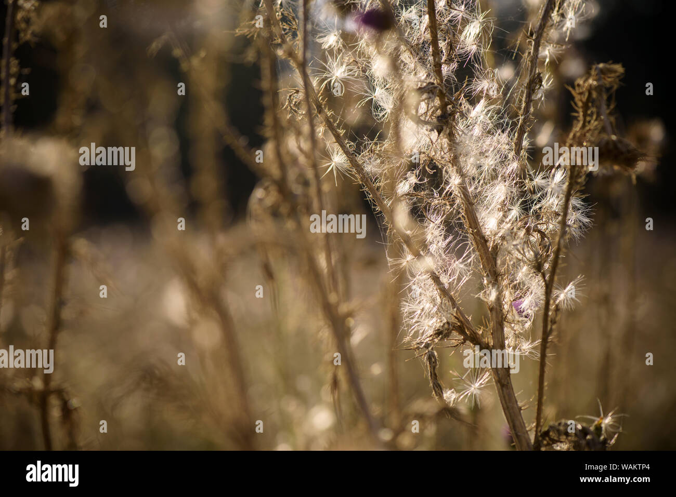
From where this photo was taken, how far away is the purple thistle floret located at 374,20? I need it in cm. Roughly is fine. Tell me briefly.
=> Looks like 26 cm.
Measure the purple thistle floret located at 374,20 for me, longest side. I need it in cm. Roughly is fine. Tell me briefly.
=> Probably 2 cm.
